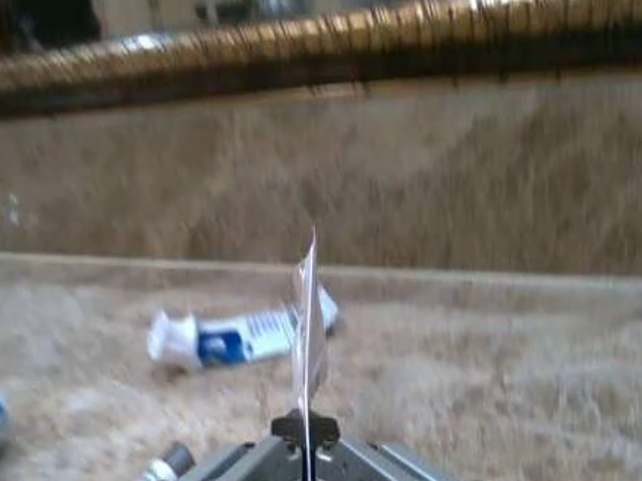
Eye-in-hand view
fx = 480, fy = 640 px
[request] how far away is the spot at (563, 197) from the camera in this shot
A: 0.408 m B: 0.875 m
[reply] A
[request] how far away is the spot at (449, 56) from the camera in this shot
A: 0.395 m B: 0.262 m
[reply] A
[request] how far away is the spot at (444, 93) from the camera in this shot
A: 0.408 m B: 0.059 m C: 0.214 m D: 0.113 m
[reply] A
